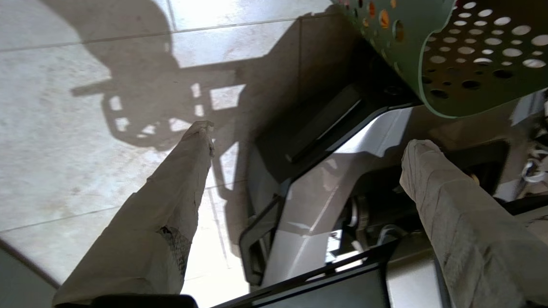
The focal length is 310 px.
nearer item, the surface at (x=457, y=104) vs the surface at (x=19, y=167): The surface at (x=457, y=104).
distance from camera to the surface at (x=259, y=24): 52.1 cm.
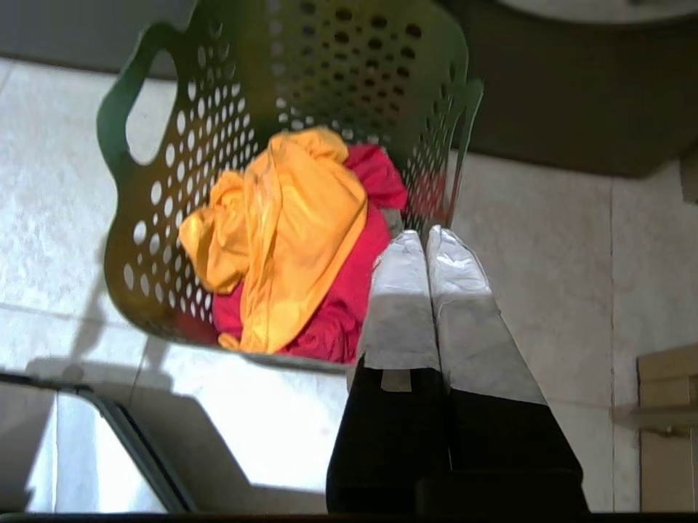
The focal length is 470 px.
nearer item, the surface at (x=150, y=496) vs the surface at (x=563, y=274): The surface at (x=150, y=496).
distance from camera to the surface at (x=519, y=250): 73.1 cm.
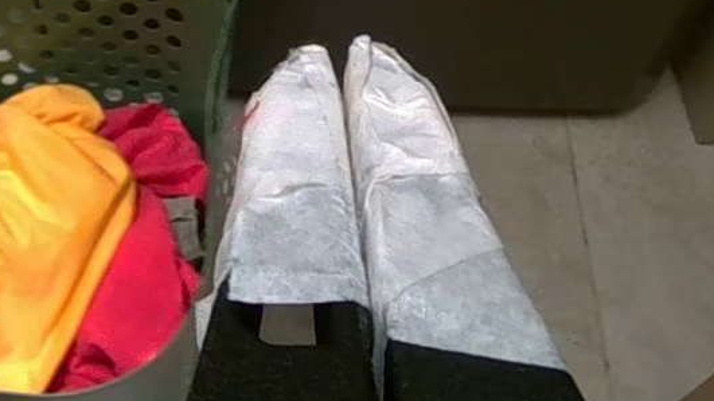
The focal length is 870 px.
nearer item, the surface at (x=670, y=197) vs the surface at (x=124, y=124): The surface at (x=124, y=124).
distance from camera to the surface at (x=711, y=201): 90.8 cm.
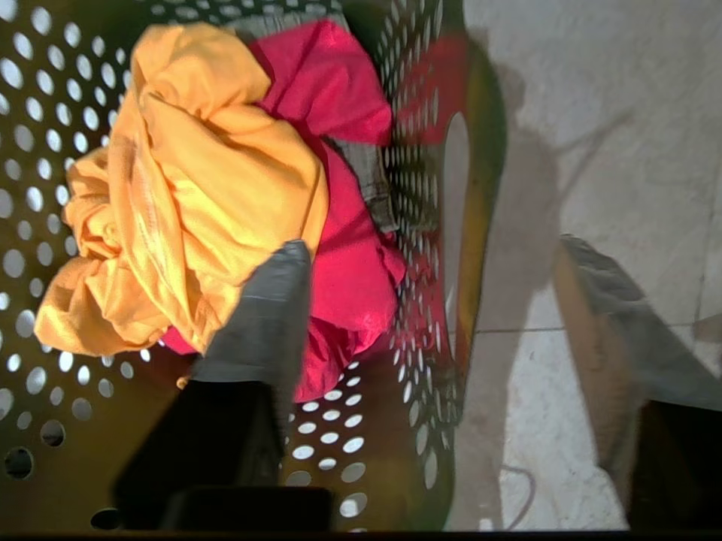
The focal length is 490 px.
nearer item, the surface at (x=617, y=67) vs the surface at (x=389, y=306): The surface at (x=389, y=306).
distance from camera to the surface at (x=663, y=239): 51.5 cm.
